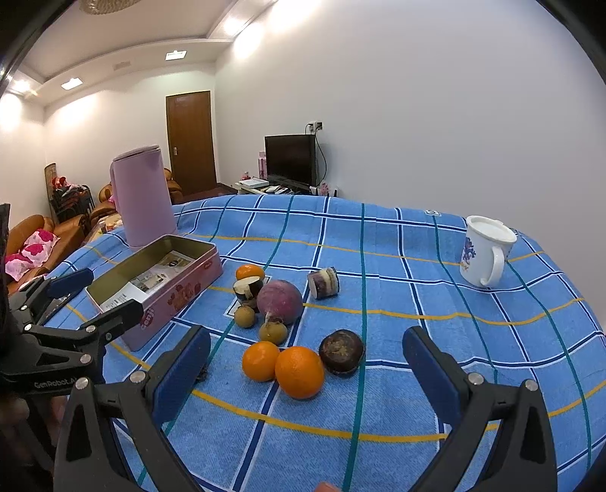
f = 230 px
Please tell me the depth of the blue cloth located at (398, 265) as seen from the camera. Roughly is fine. Write numbers in words.
=> Thirty-seven centimetres
Please compare the spot at (341, 421) and the pink tin located at (178, 291) and say which is nearer to the camera.
=> The spot at (341, 421)
Which has the larger distance to the camera, the purple radish located at (280, 301) or the pink kettle located at (146, 195)?
=> The pink kettle
What's the distance to the spot at (175, 137) from the camera position? Roughly is fine. Write numbers in words.
=> Three hundred thirty-six centimetres
I need to know: is the white mug located at (483, 256) nearer the camera than the spot at (328, 338) is?
=> No
